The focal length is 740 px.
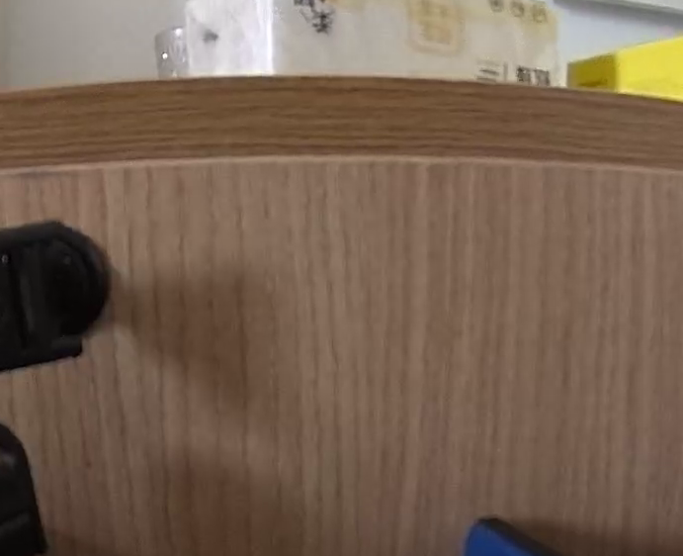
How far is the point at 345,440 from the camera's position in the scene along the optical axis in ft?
0.468

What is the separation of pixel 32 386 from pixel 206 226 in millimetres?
47

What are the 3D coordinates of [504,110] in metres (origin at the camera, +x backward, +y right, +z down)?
(-0.205, 0.048, -0.048)

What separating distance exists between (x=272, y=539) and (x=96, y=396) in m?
0.046

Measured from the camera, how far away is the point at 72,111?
0.188 meters

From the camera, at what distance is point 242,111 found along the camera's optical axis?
0.194 meters

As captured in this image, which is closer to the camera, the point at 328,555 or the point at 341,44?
the point at 328,555

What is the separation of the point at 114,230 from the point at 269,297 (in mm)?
32

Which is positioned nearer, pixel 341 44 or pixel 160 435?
pixel 160 435

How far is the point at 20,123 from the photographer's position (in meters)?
0.186

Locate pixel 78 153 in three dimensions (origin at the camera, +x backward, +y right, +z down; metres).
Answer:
(-0.189, -0.071, -0.035)

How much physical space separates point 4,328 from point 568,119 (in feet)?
0.544

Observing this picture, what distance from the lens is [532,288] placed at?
14.6 cm

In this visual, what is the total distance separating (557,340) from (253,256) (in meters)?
0.065

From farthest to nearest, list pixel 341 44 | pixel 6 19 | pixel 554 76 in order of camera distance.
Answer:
pixel 6 19, pixel 554 76, pixel 341 44

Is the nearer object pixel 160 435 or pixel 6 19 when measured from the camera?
pixel 160 435

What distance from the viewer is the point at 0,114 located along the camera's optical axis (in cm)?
18.5

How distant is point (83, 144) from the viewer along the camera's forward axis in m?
0.189

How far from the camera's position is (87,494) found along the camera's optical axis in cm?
13.6

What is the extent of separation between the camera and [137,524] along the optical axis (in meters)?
0.138

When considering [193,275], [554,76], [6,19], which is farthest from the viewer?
[6,19]

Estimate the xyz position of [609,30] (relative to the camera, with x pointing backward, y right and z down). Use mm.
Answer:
(-674, 273, -250)

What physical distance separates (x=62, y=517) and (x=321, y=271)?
0.237ft
